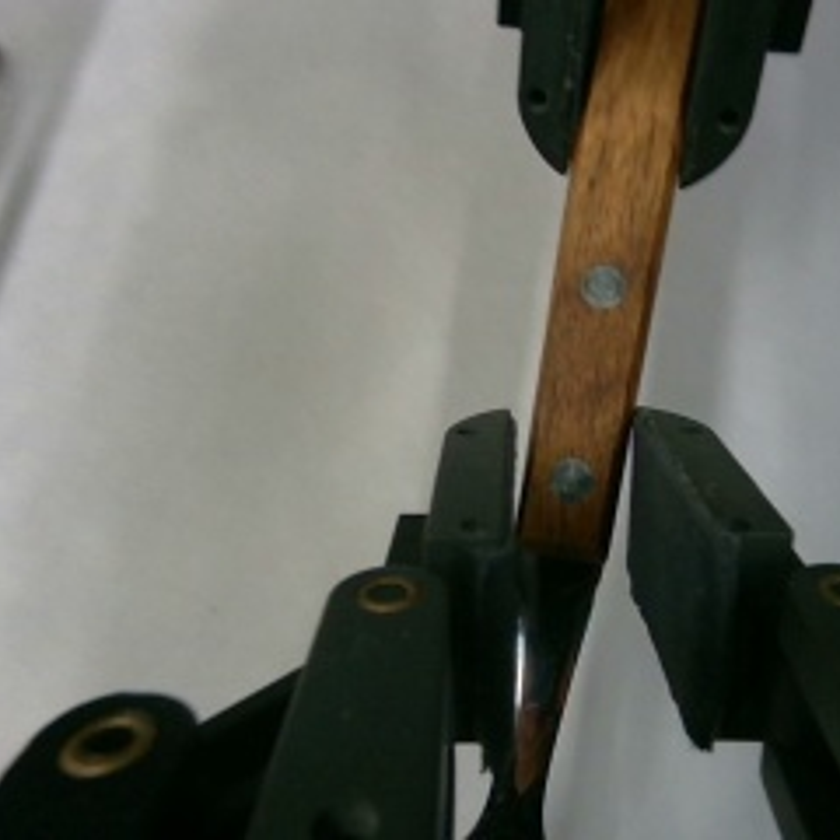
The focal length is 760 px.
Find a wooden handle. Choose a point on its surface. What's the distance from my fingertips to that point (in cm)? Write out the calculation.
Where the fingertips would meet: pixel (575, 470), depth: about 11.4 cm
Wooden handle: pixel (628, 148), depth: about 9.1 cm
Forward = object depth - fingertip depth = 9.1 - 11.4 = -2.3 cm
Right of the fingertips: about 0.5 cm
Down from the fingertips: about -4.0 cm
Distance = sqrt(forward^2 + right^2 + down^2) = sqrt((-2.3)^2 + 0.5^2 + (-4.0)^2) = 4.6 cm
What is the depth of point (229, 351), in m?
0.167
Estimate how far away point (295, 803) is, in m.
0.045
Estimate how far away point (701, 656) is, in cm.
7.1
